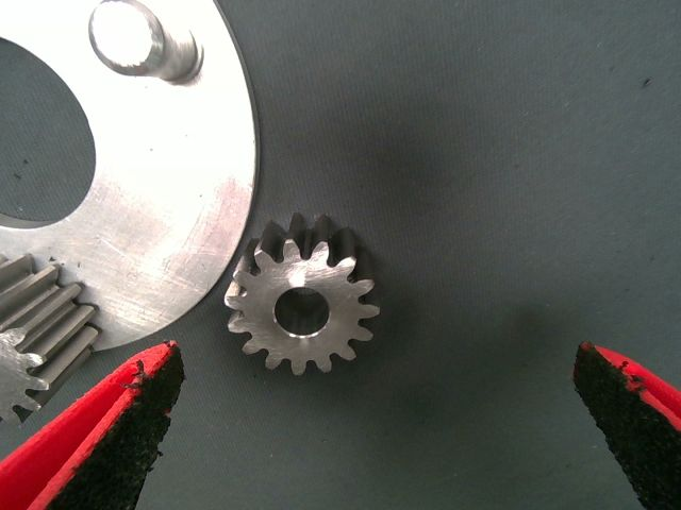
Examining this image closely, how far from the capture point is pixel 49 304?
11.3 cm

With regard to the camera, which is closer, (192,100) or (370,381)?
(192,100)

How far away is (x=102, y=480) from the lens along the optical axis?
0.067 meters

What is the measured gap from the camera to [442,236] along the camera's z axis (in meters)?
0.132

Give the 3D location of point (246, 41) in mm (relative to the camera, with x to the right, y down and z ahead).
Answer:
(-26, -59, 108)

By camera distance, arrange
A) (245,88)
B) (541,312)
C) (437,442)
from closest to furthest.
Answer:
(245,88) < (541,312) < (437,442)

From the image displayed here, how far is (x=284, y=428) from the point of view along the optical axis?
16.0cm

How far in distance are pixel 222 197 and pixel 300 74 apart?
4.0 cm

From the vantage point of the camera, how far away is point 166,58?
8.6 cm

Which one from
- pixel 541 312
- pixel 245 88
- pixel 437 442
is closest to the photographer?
pixel 245 88

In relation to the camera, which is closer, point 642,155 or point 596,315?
point 642,155

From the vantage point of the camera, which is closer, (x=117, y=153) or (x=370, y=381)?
(x=117, y=153)

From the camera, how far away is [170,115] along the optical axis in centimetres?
10.9

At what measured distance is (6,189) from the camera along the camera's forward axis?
121mm

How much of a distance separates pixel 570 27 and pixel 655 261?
0.083m

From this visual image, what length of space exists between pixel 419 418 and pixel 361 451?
28mm

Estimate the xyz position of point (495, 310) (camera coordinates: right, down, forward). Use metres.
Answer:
(0.053, 0.017, 0.143)

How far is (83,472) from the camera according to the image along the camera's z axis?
0.204ft

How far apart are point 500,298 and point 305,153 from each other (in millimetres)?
81

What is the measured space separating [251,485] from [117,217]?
0.122 m

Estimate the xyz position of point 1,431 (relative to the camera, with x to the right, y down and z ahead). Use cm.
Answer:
(-13.0, 6.5, 15.5)

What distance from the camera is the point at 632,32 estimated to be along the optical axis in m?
0.112

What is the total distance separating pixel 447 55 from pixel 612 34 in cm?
4.6
